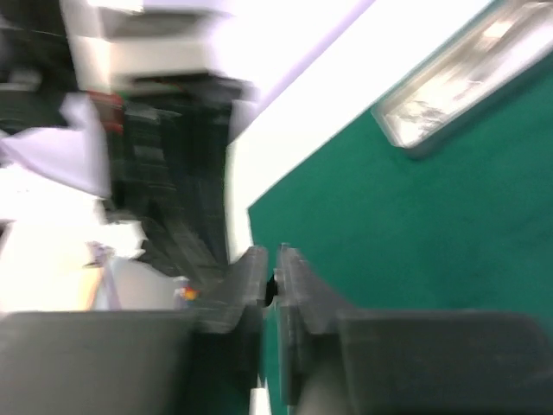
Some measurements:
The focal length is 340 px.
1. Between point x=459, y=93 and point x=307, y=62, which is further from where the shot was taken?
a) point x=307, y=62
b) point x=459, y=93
a
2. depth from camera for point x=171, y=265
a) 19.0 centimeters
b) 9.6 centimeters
a
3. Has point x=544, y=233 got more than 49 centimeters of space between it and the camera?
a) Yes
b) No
b
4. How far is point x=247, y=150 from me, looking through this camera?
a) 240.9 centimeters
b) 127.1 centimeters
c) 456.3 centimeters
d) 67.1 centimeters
d
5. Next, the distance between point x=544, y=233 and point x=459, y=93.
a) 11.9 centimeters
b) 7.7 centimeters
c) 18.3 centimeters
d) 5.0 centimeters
c
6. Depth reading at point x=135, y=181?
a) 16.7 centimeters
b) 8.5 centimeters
a
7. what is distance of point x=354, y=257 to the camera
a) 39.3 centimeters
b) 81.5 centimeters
a
